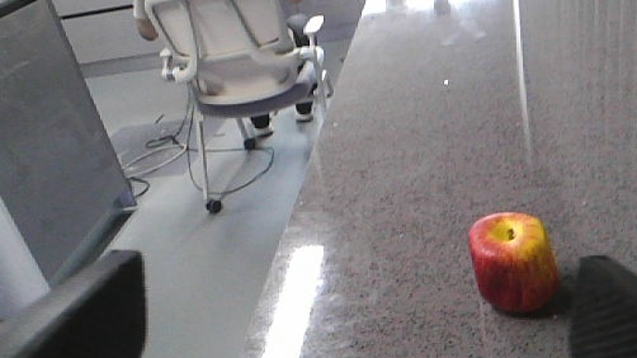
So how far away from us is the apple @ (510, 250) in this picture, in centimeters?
46.9 centimeters

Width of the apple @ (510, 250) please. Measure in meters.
0.058 meters

